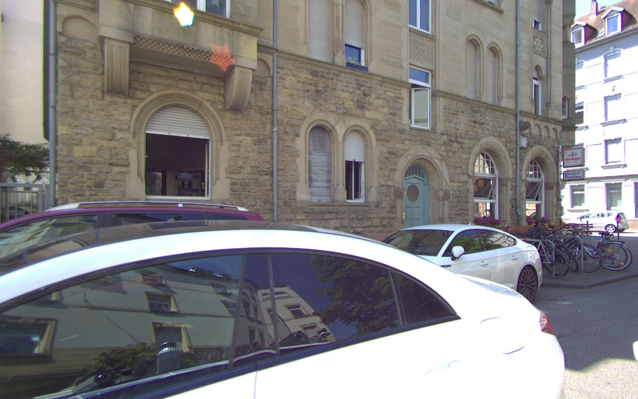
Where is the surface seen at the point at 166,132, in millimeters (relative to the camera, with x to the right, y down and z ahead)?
(-3395, -1441, 7724)

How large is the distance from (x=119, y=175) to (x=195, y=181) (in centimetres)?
512

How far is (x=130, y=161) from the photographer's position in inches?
280

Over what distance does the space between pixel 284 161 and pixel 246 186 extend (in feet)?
3.99

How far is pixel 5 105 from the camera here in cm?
1797

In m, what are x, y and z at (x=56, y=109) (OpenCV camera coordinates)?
(-4.95, -1.63, 6.49)

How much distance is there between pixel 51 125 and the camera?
6.51 meters

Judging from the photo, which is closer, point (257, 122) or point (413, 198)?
point (257, 122)

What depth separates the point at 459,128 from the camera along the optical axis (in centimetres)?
1268

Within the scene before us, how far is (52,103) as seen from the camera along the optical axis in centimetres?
648

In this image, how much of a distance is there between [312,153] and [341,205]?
1.63 metres

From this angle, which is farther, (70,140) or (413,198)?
(413,198)

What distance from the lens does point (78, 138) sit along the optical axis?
264 inches

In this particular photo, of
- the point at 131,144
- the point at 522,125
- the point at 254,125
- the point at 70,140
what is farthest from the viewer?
the point at 522,125

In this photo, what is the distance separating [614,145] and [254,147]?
34.2m

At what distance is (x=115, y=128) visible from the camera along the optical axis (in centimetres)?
701

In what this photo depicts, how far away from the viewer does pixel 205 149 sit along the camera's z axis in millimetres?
8597

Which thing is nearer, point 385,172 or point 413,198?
point 385,172

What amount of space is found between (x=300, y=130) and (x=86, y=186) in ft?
16.4

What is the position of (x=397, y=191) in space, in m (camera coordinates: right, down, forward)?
(2.48, -0.23, 10.97)

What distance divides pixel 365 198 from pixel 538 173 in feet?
33.8

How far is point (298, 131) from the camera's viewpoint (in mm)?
9195

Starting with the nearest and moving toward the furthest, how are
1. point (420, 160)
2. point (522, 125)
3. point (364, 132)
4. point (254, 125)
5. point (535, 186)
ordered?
point (254, 125)
point (364, 132)
point (420, 160)
point (522, 125)
point (535, 186)
